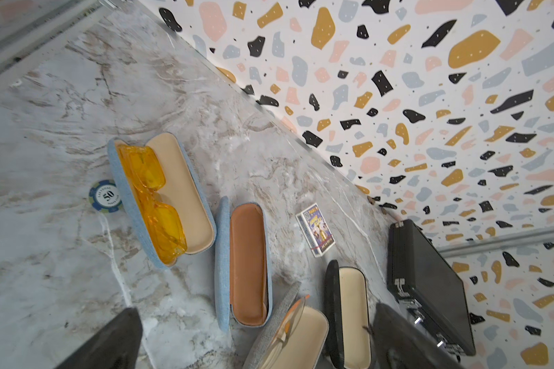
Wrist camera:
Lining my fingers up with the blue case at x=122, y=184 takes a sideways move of 0.145 metres left.
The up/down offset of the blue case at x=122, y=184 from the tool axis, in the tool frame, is 0.027 metres down.
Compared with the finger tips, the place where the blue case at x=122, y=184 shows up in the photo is higher.
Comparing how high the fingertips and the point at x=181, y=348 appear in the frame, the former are higher.
